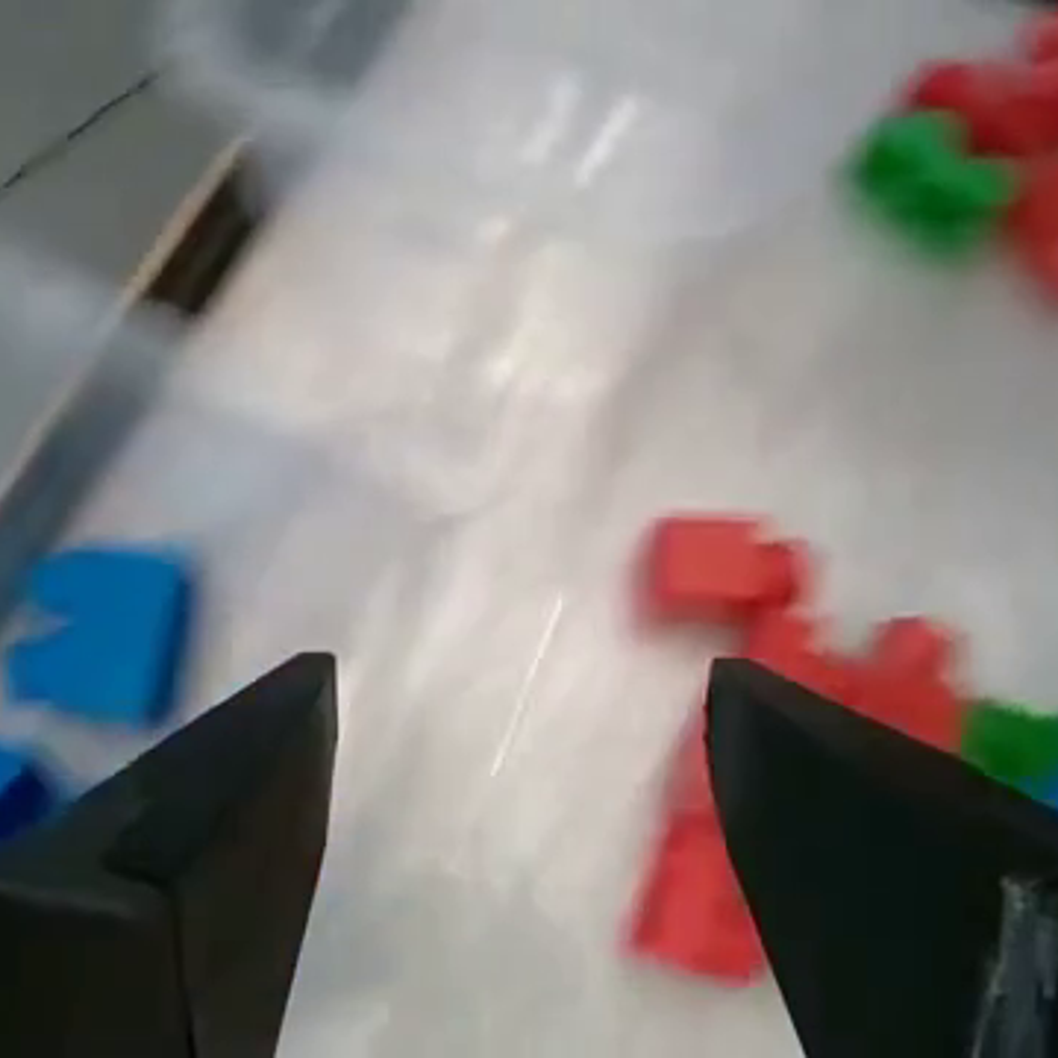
Which horizontal direction does the two-stud green block seen at (941, 192) take toward the blue block seen at (98, 665) in this image, right or left?
left
relative to the two-stud green block seen at (941, 192), is the blue block seen at (98, 665) down or up in the photo
down
